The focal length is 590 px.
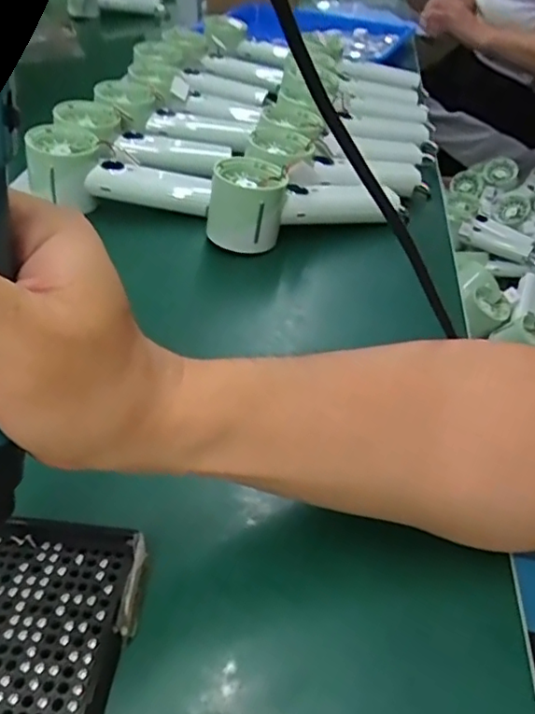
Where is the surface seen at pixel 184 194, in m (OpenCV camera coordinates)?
(-0.077, -0.151, 0.544)

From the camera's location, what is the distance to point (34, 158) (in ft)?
1.67

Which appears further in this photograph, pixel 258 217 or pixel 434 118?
pixel 434 118

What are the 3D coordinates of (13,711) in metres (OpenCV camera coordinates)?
(-0.099, 0.138, 0.228)

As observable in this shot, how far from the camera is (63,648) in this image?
0.808 ft

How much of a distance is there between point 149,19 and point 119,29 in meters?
0.07

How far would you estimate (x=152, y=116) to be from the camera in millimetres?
632

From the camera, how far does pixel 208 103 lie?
27.66 inches

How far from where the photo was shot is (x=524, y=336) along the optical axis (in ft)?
2.80

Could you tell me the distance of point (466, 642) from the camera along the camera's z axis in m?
0.28

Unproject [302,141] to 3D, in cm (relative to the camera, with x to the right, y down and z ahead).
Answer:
(3.3, -20.4, 55.4)

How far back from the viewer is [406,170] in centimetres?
59.5

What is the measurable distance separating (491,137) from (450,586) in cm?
129.9

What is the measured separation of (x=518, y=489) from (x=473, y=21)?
4.036 ft

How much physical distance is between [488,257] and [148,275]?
73.7cm

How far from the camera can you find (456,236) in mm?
1048

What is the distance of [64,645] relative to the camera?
0.811ft

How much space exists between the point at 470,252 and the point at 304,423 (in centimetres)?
89.7

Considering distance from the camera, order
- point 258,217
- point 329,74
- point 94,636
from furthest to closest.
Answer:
1. point 329,74
2. point 258,217
3. point 94,636

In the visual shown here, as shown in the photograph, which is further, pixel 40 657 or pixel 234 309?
pixel 234 309

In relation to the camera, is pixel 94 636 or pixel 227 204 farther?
pixel 227 204

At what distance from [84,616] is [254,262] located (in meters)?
0.32

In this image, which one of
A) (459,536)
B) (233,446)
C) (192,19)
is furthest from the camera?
(192,19)
